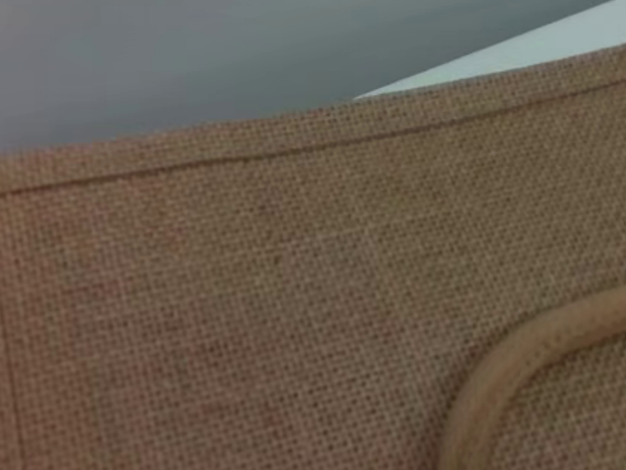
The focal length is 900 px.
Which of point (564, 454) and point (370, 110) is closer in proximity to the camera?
point (564, 454)

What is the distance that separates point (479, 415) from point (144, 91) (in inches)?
6.77

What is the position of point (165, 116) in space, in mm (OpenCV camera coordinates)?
(-54, -44, 338)

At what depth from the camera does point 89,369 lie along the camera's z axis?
0.236 m

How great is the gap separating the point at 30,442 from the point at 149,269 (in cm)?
5.4

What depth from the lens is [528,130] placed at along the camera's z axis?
0.286 metres

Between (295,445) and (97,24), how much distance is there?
15.4 cm

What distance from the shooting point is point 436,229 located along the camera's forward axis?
266 millimetres

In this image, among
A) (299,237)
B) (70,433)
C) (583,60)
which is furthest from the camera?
(583,60)

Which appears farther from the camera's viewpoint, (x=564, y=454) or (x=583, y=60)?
(x=583, y=60)

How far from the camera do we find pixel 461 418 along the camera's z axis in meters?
0.224

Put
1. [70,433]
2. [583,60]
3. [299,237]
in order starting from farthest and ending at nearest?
[583,60] → [299,237] → [70,433]

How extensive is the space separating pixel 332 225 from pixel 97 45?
10.4 cm

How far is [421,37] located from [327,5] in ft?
0.185

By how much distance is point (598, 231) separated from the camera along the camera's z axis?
10.54 inches

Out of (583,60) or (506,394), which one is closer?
(506,394)

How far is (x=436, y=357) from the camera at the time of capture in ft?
0.794

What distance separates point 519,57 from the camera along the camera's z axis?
0.356 m

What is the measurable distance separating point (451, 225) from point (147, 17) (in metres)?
0.124

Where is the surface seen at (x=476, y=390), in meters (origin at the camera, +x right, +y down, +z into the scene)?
(0.041, 0.040, 0.228)

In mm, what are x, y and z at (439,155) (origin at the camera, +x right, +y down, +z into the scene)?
(39, -25, 280)

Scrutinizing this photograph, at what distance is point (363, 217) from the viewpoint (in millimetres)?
266

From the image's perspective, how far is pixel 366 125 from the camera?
0.280m
